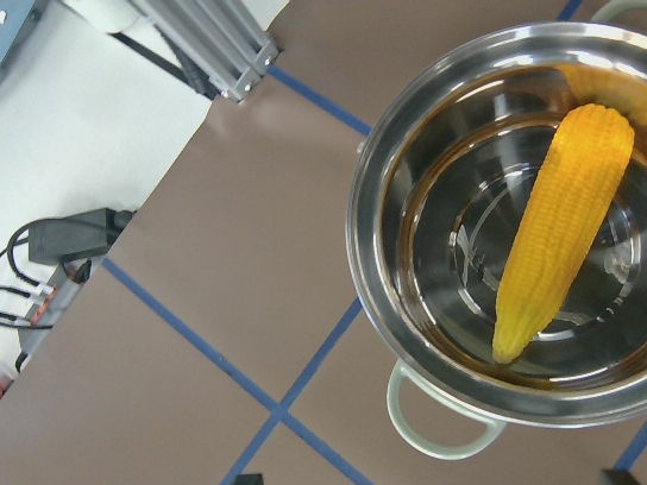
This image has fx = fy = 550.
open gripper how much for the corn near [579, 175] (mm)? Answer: 46 mm, roughly.
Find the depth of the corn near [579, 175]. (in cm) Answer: Around 35 cm.
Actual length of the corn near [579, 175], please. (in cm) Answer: Probably 18 cm.
